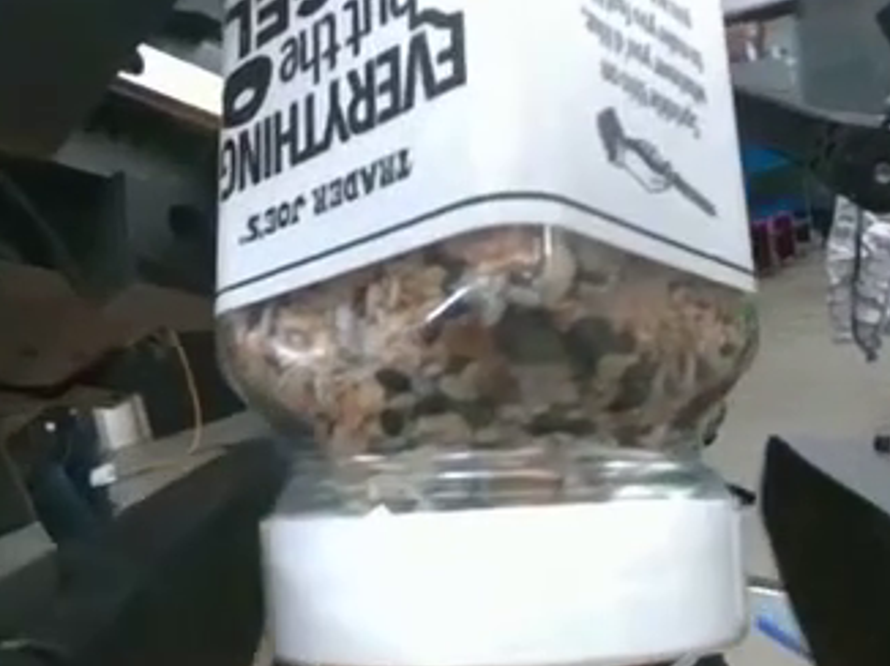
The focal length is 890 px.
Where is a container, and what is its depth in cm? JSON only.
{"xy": [484, 304], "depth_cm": 7.7}
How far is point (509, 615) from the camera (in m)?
0.074
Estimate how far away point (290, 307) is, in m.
0.087
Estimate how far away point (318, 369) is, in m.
0.084
